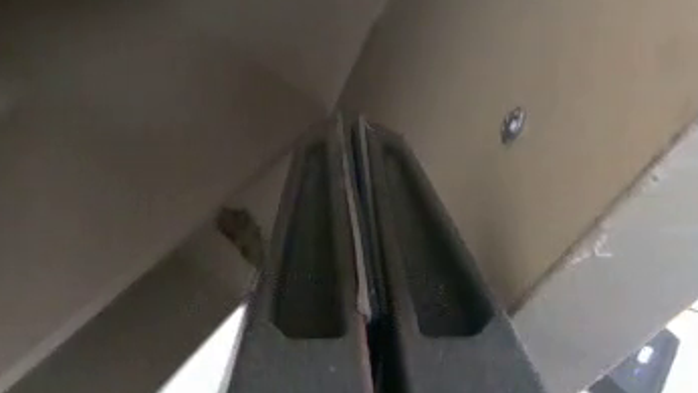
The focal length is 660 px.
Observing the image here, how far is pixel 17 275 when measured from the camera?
306mm

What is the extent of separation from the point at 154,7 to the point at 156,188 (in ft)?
0.72

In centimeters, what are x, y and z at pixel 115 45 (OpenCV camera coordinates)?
(-17.8, -11.6, 48.6)

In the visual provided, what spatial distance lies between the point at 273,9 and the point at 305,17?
29mm

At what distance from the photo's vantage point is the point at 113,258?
1.122 ft

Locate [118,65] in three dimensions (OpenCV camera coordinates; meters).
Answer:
(-0.170, -0.096, 0.468)

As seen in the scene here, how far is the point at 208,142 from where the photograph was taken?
17.90 inches

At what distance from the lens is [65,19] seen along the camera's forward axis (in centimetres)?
48.0

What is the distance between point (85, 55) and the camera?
1.502 feet

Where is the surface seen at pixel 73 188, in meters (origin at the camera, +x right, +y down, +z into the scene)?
(-0.157, -0.005, 0.364)

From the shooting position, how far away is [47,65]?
43.2 centimetres

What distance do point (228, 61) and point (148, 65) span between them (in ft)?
0.23

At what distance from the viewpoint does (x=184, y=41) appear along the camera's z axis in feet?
1.73

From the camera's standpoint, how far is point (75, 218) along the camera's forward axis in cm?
34.9

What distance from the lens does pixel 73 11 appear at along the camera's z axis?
1.618ft
